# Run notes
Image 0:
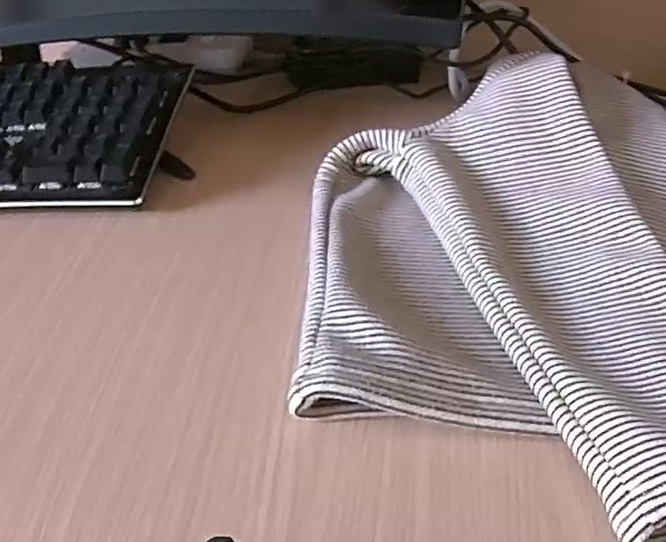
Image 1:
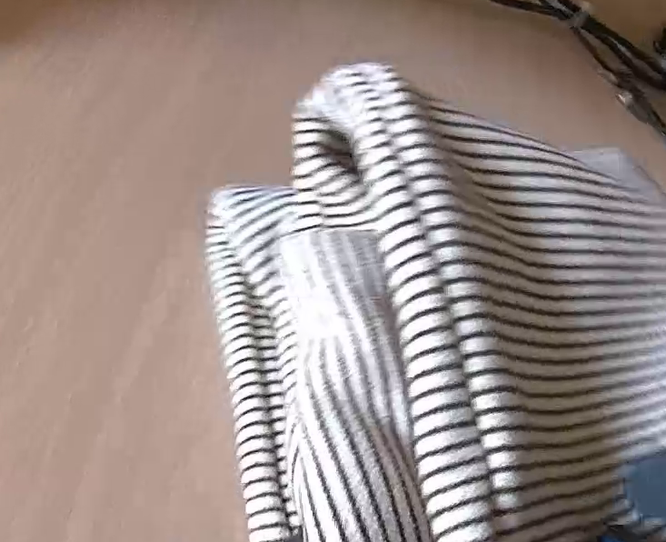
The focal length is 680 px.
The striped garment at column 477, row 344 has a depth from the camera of 0.126 metres.
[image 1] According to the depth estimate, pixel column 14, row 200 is 0.214 metres from the camera.
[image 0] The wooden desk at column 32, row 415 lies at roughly 0.275 metres from the camera.
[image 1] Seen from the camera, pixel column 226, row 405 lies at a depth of 0.192 metres.
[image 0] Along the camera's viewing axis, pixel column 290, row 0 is 0.408 metres out.
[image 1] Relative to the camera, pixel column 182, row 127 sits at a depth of 0.264 metres.
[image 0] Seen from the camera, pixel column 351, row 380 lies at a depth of 0.266 metres.
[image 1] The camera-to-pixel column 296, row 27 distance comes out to 0.341 metres.
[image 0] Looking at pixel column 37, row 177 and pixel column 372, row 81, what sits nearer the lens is pixel column 37, row 177.
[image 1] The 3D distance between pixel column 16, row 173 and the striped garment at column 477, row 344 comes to 0.176 metres.
